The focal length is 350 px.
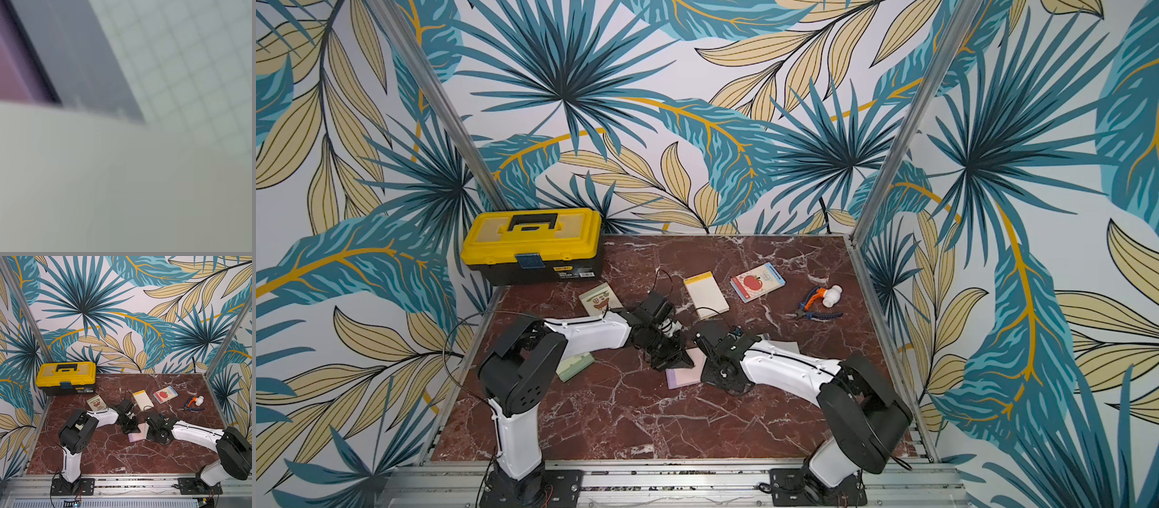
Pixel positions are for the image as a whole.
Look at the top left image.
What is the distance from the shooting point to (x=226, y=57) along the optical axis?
0.09 m

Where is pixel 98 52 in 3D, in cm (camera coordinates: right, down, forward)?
(-0.8, -1.7, 9.4)

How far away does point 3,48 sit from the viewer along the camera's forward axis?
8.5 centimetres

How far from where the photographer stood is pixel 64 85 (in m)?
0.10

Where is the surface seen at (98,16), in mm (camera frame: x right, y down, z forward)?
(-8, -25, 93)

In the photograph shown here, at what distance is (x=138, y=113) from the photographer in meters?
0.10

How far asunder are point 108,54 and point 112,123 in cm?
1.7

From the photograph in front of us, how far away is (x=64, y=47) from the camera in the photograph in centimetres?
9.5

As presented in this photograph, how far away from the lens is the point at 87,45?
9.4 cm

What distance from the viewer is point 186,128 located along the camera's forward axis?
95 millimetres

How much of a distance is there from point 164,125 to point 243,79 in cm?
2.1

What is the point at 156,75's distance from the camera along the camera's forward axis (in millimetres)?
94

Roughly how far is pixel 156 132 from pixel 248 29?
0.100 ft
